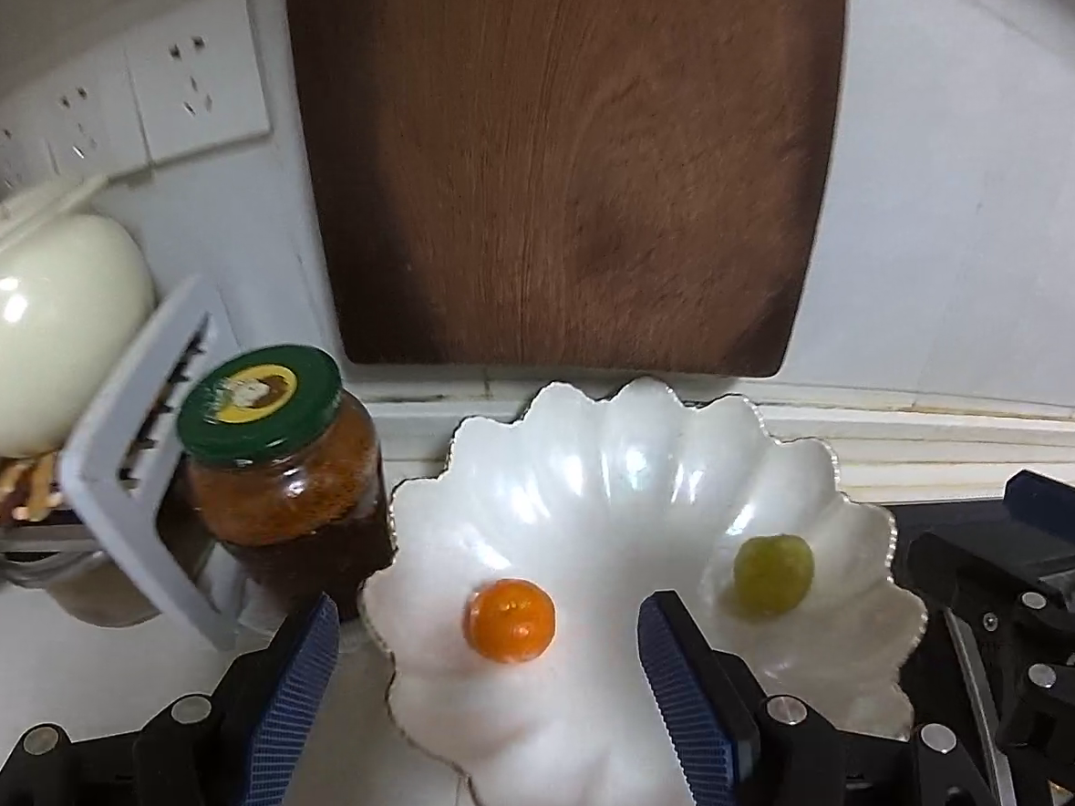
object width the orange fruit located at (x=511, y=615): 45 mm
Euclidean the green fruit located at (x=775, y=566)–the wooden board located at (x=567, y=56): 273 mm
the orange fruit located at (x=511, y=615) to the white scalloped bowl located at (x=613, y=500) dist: 120 mm
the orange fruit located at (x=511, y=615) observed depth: 269 mm
